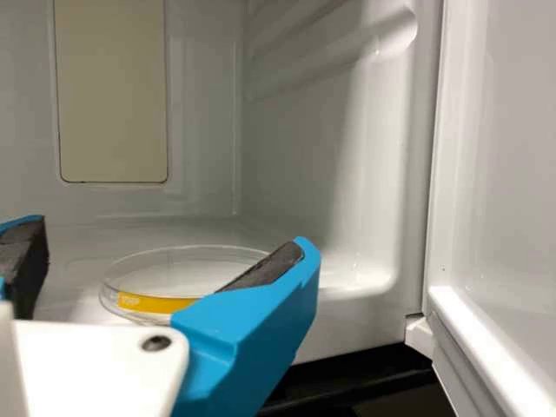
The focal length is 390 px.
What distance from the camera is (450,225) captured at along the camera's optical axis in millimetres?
167

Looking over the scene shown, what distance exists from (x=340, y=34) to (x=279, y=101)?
10.4 cm

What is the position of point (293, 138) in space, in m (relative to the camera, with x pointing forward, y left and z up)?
(0.325, -0.013, 0.057)

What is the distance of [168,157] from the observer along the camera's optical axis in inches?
16.18

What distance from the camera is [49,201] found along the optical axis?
14.85 inches

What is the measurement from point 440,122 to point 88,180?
33.7cm

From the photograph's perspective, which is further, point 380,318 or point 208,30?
point 208,30

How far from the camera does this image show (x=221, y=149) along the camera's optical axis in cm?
42.9

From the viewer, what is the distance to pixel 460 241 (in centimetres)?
16.2

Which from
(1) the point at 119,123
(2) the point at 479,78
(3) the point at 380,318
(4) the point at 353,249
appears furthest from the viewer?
(1) the point at 119,123

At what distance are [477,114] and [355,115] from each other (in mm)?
96

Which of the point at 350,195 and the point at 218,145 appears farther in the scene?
the point at 218,145

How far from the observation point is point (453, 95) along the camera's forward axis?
0.530 feet

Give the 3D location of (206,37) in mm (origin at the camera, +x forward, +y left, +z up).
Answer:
(407, 74, 175)

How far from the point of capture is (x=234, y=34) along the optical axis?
16.41 inches

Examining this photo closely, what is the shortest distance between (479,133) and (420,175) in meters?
0.057

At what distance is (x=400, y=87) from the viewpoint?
203 mm
